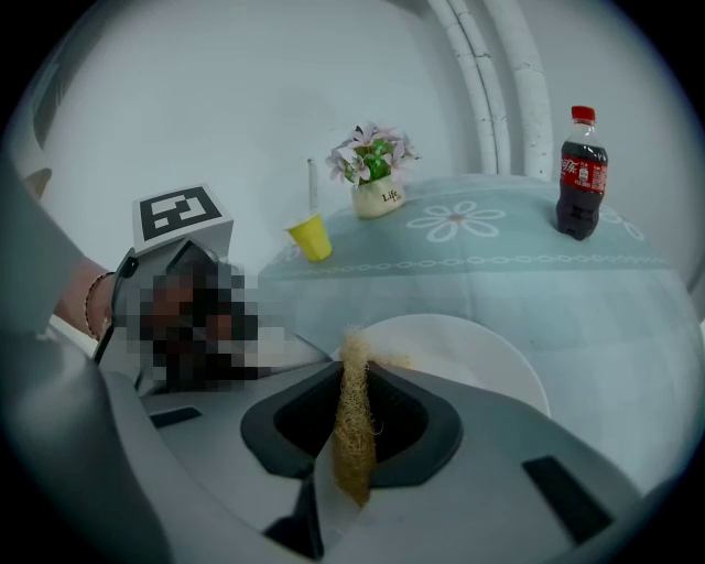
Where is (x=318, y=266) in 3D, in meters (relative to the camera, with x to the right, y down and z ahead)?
(-0.060, -0.029, 0.281)

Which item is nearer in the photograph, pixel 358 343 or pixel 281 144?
pixel 358 343

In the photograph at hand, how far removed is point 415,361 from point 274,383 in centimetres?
9.1

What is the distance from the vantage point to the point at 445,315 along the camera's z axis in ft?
0.39

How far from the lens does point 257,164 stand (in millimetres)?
518

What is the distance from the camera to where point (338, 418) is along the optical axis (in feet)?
0.29

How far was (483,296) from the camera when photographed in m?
0.13

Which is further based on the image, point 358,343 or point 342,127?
point 342,127

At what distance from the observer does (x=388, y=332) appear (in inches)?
5.06

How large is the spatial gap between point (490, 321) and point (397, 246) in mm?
162

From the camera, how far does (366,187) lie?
32.2cm

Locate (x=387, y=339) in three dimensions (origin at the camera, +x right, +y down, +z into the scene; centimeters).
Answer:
(2.6, 4.5, 12.6)

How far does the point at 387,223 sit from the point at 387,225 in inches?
0.40

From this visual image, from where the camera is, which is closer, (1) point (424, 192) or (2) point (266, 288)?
(2) point (266, 288)

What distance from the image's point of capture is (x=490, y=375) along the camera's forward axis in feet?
0.25

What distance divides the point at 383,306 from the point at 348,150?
29.3cm

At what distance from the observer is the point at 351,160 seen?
0.900 ft

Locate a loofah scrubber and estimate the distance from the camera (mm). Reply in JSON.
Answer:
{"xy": [354, 435], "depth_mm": 83}
